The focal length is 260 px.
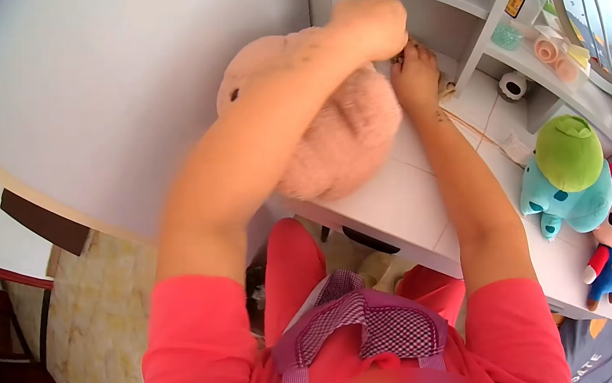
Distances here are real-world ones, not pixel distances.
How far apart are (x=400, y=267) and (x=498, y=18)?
91.2 cm

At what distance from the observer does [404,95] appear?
0.347 meters

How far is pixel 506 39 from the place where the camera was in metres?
0.239

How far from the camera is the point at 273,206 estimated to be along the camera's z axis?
812 millimetres

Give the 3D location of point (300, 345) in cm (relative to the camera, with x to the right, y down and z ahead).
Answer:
(-1.0, 16.1, 24.3)

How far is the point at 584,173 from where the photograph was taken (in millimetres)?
174

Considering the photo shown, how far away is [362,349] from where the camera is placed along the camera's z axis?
0.243m

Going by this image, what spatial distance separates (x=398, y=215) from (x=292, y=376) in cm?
23.5

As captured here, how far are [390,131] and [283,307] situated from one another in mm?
418

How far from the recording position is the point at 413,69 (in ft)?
1.115

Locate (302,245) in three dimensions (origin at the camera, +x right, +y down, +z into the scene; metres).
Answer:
(-0.010, 0.126, 0.605)

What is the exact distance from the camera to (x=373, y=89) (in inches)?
9.18

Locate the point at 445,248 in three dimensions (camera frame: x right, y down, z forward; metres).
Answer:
(0.179, 0.074, 0.299)

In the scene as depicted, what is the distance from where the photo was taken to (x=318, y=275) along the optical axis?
58.1 cm

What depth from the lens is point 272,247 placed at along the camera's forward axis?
613 mm
